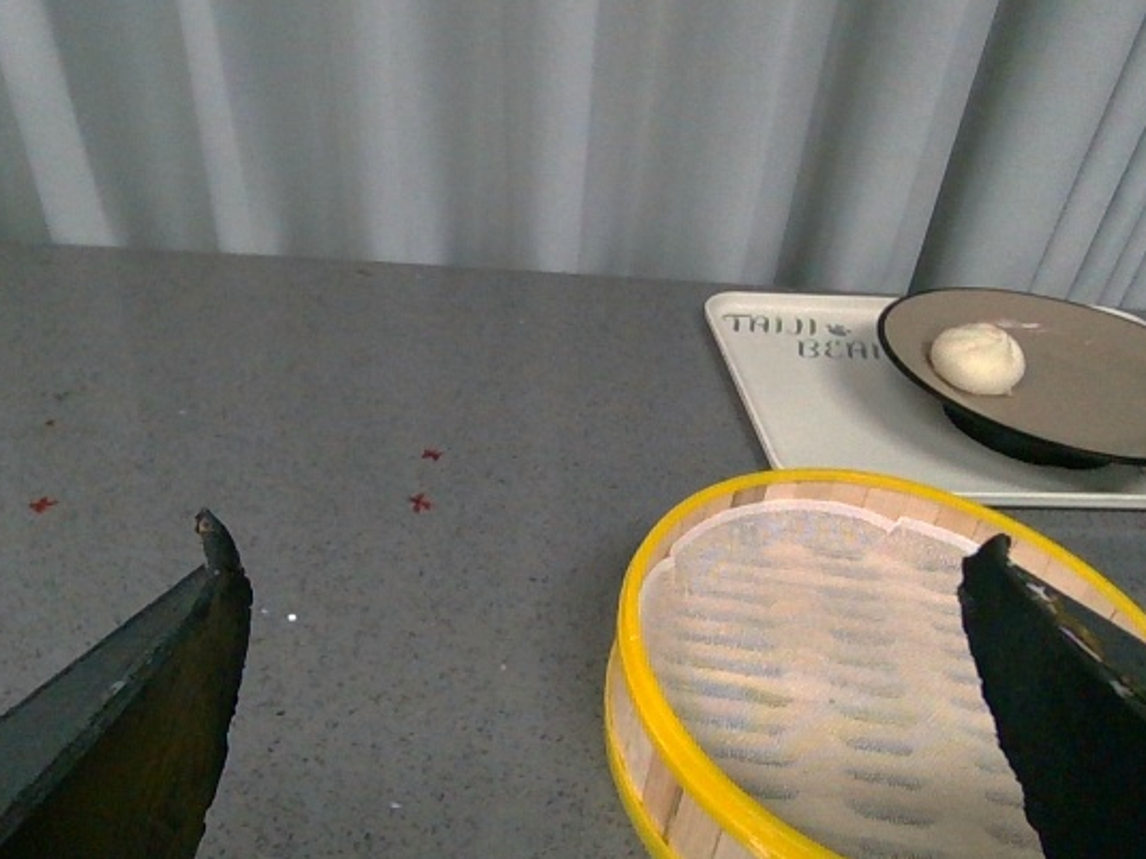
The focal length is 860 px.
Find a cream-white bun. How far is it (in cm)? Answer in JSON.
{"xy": [977, 356], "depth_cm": 57.6}
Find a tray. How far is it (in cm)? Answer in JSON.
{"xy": [830, 401], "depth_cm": 60.7}
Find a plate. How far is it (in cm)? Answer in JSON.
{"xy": [1110, 390], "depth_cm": 59.4}
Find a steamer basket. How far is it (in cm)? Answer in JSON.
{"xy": [725, 849], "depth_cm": 27.1}
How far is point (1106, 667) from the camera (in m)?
0.078
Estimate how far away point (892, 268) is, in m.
0.754
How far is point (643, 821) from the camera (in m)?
0.315
